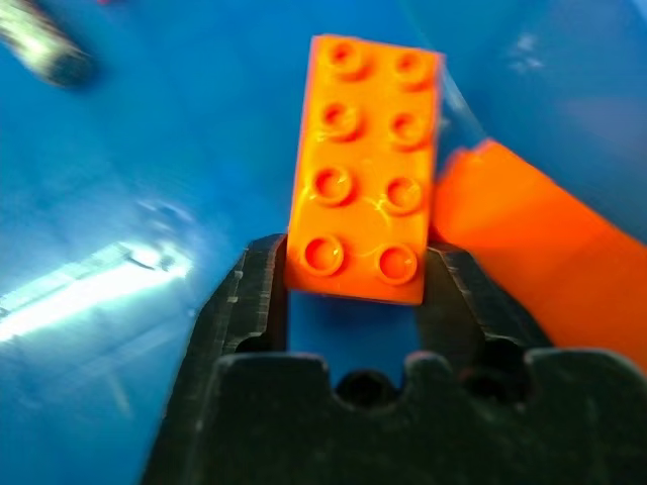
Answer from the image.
Query: If I'm looking through this camera, how far away is the point at (106, 148), in cm?
Result: Roughly 12.1 cm from the viewpoint.
Query: What distance is the orange brick at pixel (364, 171) from the camera at, in cm?
Result: Roughly 9.5 cm from the viewpoint.
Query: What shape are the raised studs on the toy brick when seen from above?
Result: Round, like little rings
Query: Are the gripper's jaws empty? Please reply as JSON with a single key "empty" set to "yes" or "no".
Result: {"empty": "no"}
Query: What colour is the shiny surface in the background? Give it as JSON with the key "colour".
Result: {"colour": "blue"}
